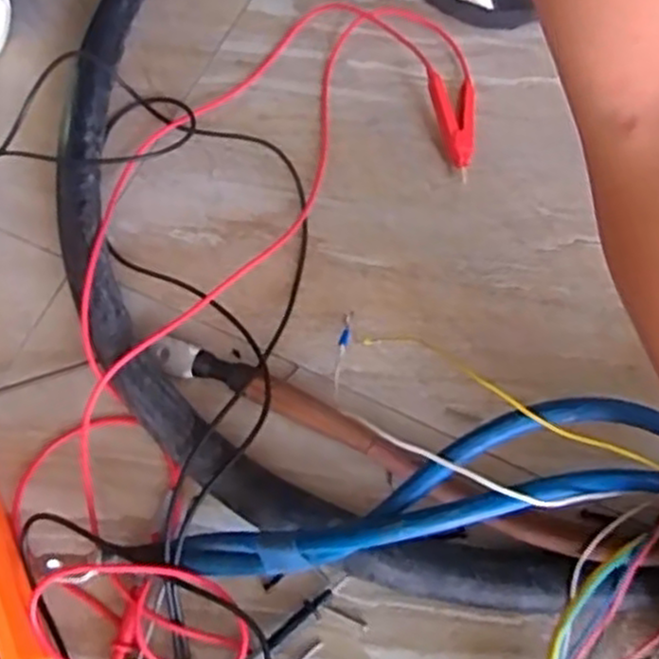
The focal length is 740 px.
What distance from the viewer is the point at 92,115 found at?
519 mm

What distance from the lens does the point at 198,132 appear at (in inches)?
21.31

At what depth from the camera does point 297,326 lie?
1.616 ft

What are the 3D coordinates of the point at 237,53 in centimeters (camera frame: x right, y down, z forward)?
(-7.4, -22.3, 57.9)

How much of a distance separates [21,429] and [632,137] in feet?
1.28

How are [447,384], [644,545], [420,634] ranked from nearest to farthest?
[644,545], [420,634], [447,384]

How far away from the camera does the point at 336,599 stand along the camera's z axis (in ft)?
1.43

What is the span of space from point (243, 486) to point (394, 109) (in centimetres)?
30.5

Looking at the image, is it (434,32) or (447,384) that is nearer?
(447,384)

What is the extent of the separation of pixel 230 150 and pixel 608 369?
0.30m

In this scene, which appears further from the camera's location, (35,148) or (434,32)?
(434,32)

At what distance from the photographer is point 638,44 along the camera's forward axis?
0.20 m

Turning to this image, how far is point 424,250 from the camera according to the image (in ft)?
1.71

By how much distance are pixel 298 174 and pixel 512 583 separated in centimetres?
29.8

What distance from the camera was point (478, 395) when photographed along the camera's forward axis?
0.48m

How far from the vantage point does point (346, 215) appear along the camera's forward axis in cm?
53.1

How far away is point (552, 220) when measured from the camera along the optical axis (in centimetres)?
53.0

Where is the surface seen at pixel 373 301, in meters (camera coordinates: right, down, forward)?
(0.029, -0.020, 0.500)

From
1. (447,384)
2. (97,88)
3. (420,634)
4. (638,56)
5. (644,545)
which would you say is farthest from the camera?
(97,88)

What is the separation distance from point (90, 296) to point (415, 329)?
20.9cm

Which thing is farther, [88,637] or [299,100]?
[299,100]

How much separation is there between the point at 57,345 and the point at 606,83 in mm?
381

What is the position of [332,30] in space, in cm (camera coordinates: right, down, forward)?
(0.2, -24.5, 59.3)
